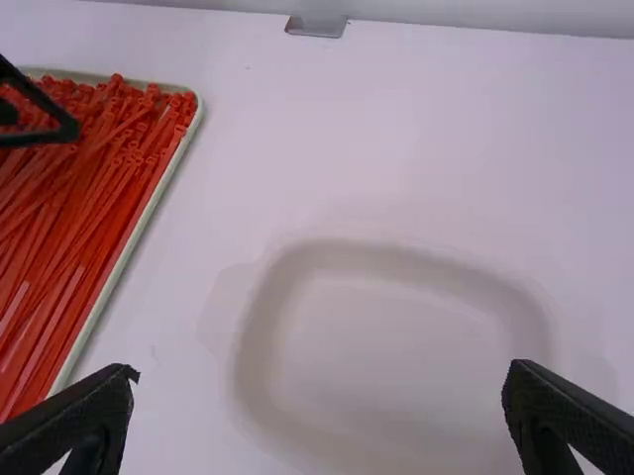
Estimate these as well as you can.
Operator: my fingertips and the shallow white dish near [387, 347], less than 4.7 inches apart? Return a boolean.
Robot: false
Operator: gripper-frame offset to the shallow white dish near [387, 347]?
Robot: right: 1.8 inches, then down: 4.2 inches, then forward: 5.3 inches
